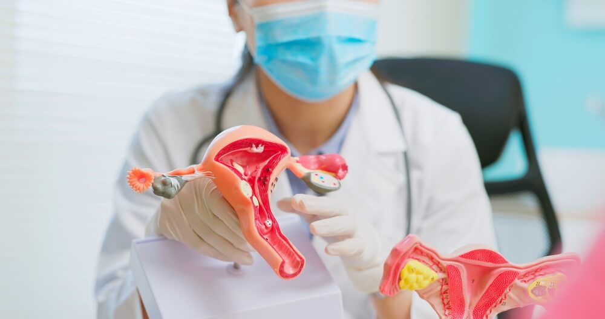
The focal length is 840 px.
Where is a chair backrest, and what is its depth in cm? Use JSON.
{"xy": [464, 95], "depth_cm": 131.0}
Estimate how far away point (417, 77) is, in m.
1.329
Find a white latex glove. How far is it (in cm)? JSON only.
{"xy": [344, 238], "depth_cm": 81.1}
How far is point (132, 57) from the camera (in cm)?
126.5
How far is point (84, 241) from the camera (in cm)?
125.1
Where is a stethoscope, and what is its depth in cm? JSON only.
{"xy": [395, 112], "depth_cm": 111.6}
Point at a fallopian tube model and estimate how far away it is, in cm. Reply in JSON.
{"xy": [251, 186], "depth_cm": 71.0}
